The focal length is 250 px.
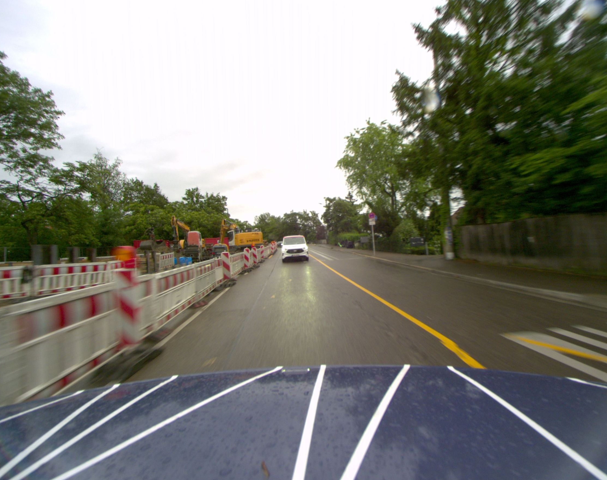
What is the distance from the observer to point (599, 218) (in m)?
5.77

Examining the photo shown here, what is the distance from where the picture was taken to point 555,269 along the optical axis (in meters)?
6.90

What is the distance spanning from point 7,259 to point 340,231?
34442 millimetres

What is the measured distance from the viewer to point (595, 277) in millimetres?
5916

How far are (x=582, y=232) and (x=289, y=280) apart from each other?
9.57 m

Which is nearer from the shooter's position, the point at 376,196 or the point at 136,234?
the point at 376,196

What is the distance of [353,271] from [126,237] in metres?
31.7

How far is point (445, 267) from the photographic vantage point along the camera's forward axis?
10.0 m

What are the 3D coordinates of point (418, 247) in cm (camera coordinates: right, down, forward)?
(863, 59, 1760)

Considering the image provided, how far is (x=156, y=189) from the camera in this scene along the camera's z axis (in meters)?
41.4

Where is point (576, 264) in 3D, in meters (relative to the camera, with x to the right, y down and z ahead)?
(7.76, 0.69, 6.33)

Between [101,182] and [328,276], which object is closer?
[328,276]

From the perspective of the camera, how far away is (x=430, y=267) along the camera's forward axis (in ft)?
35.0

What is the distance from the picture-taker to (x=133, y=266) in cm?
1260

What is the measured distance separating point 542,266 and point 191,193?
52213 millimetres

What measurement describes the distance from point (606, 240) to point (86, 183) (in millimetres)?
33011

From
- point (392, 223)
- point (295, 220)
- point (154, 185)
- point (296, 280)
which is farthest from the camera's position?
point (295, 220)

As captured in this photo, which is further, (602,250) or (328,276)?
(328,276)

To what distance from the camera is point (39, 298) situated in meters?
8.62

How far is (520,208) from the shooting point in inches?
303

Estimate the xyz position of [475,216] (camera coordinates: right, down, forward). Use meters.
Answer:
(7.55, -1.04, 10.20)

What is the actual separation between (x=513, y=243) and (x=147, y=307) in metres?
10.9

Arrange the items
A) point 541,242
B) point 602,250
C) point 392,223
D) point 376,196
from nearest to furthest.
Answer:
1. point 602,250
2. point 541,242
3. point 392,223
4. point 376,196
